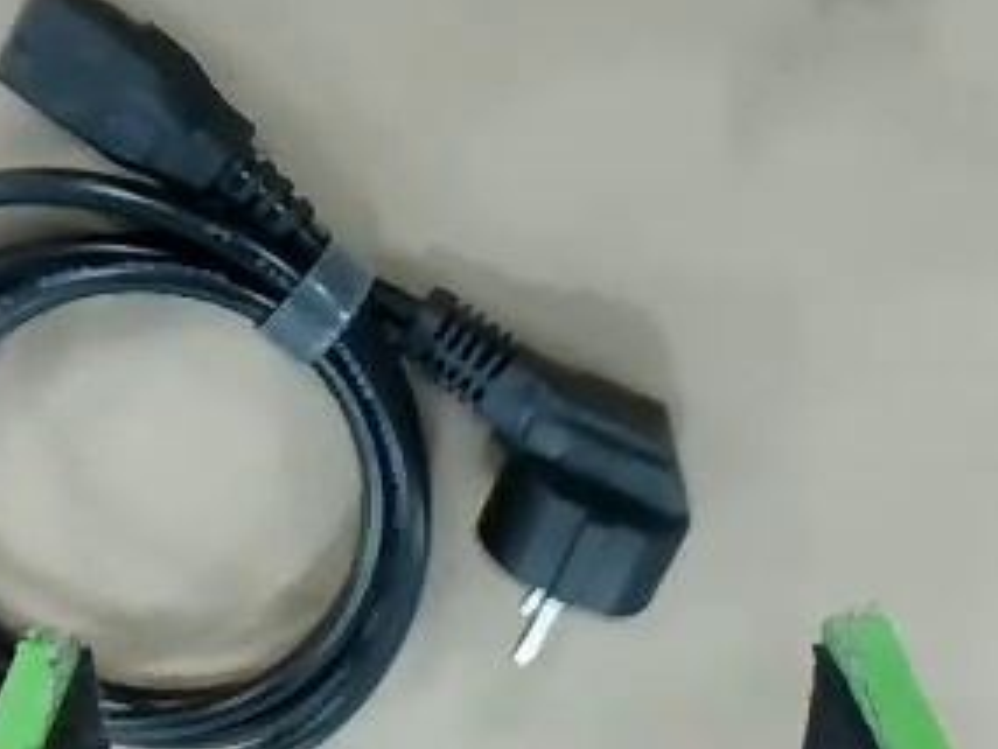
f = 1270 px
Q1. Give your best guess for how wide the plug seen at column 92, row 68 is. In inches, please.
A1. ~0.9 inches

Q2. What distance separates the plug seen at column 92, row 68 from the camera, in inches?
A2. ~7.9 inches

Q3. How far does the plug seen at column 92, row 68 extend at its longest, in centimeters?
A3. ~4.5 centimeters

